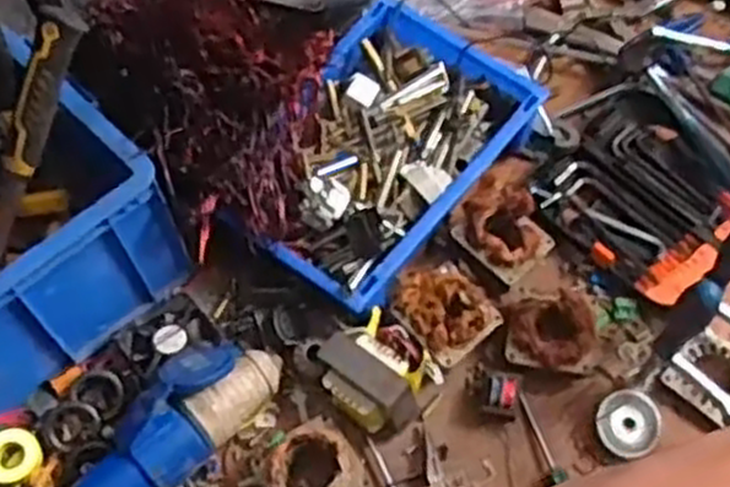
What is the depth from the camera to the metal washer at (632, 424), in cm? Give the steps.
Edge pixels: (628, 388), (628, 460)
Physical span across the line of sight ≈ 6.8 cm
Span in pixels = 460 − 388 = 72 px
Focal length ≈ 900 px
Depth = focal length × physical span / span in pixels = 900 × 6.8 / 72 = 85.0 cm
